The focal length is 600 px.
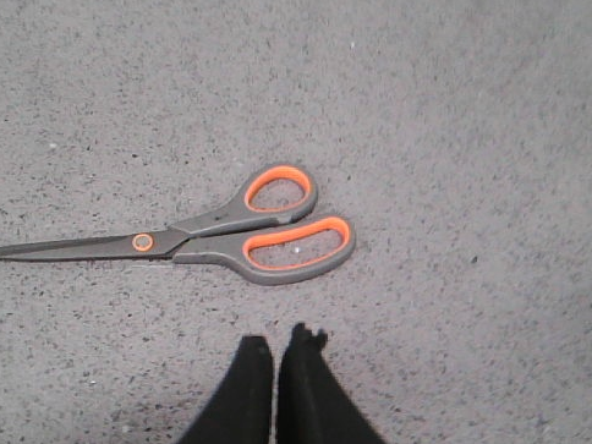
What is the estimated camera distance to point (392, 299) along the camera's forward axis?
34.5 centimetres

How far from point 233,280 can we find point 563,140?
262 millimetres

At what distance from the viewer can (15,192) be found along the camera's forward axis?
0.341 meters

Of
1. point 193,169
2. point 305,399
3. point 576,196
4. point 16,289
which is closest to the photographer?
point 305,399

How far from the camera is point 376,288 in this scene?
348 mm

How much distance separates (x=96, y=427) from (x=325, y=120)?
0.237 meters

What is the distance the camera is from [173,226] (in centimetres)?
33.8

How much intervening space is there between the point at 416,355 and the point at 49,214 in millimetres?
217

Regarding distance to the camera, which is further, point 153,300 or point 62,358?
point 153,300

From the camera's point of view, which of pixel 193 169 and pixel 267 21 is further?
pixel 267 21

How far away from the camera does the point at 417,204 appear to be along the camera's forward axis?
38.4 cm

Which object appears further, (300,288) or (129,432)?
(300,288)

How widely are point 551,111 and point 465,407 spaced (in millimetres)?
242

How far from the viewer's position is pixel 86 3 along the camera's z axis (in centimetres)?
43.0

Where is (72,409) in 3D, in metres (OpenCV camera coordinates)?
(-0.105, 0.088, 0.285)

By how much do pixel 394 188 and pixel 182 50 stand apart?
6.99 inches

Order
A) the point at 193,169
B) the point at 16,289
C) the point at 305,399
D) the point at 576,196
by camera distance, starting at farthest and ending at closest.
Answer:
the point at 576,196
the point at 193,169
the point at 16,289
the point at 305,399

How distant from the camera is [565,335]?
350 mm

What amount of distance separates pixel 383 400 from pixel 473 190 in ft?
0.515

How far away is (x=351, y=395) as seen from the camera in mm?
311

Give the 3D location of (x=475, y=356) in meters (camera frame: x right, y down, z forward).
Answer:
(0.097, 0.073, 0.334)

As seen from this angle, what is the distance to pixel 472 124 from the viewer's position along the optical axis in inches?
16.91

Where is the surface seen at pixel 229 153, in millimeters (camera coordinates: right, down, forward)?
(-43, -44, 382)
